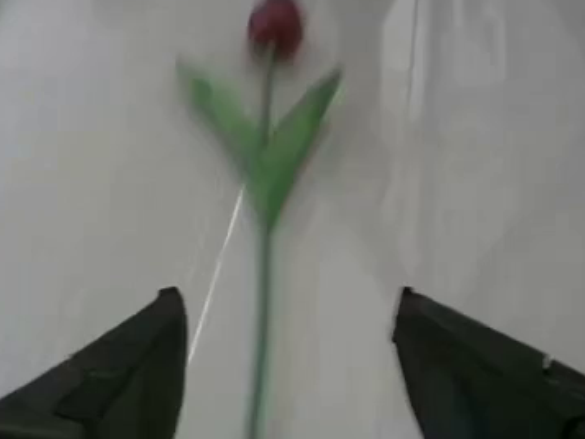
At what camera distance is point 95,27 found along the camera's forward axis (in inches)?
12.60

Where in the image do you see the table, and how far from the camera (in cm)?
(569, 167), 28.9 cm

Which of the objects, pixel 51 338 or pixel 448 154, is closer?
pixel 51 338

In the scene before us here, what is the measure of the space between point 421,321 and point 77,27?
30.6 centimetres

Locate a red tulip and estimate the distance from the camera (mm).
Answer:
[274,22], 297 mm

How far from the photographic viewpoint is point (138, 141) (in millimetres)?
269

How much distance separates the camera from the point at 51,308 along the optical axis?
0.212 m

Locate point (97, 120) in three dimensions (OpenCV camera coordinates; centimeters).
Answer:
(-10.4, -5.3, 27.5)

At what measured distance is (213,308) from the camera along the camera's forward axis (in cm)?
22.0

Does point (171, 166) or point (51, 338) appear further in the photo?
point (171, 166)

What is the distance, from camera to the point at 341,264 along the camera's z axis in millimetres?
240

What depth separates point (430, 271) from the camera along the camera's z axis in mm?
242

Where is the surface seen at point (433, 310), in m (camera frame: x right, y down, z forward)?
(0.025, 0.016, 0.098)

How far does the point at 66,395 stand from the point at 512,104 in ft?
1.003

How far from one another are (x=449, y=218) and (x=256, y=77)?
0.134m

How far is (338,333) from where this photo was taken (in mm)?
221

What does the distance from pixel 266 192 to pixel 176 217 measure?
0.044m

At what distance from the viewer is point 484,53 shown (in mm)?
338

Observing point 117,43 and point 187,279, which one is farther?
point 117,43
